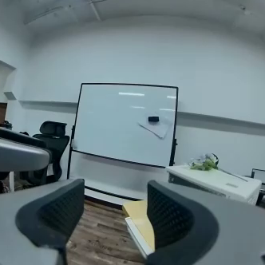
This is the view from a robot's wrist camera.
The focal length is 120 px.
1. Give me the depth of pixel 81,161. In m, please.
1.7 m
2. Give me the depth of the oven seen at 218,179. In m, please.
0.4 m
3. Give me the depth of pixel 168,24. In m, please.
1.4 m
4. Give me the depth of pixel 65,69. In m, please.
1.6 m
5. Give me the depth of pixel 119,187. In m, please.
1.6 m
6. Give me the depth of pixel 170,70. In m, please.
1.4 m
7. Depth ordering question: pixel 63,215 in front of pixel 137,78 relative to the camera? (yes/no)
Yes
